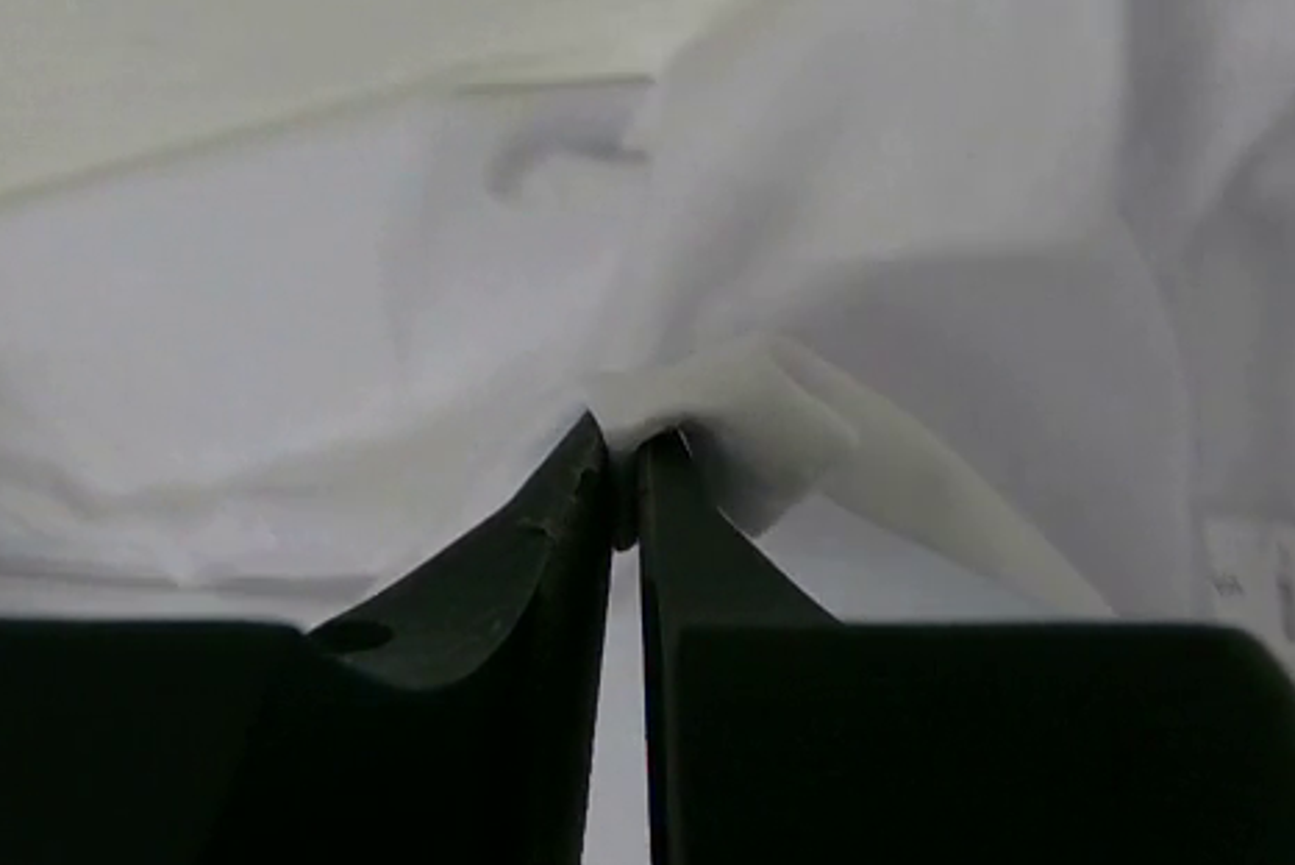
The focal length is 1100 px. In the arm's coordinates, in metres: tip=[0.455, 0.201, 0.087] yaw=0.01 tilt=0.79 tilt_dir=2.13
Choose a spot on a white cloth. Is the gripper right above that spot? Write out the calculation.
White cloth: pixel (1018, 243)
Going straight down, the gripper lands at: (807, 332)
Error right in the image ≈ 0.037 m
Error up in the image ≈ 0.020 m
Image right, in the arm's axes = (cos(yaw), sin(yaw)) = (cos(0.01), sin(0.01)) = (1.000, 0.010)
Image up, in the arm's axes = (-sin(yaw), cos(yaw)) = (-0.010, 1.000)
Move = error right × image right + error up × image up = 0.037 × (1.000, 0.010) + 0.020 × (-0.010, 1.000) = (0.037, 0.020) m
New position = tip + move = (0.455, 0.201) + (0.037, 0.020) = (0.492, 0.221) m
Distance to move = √(0.037² + 0.020²) = 0.042 m
Lined up (within 0.02 m)? 0.042 ≥ 0.02, so no
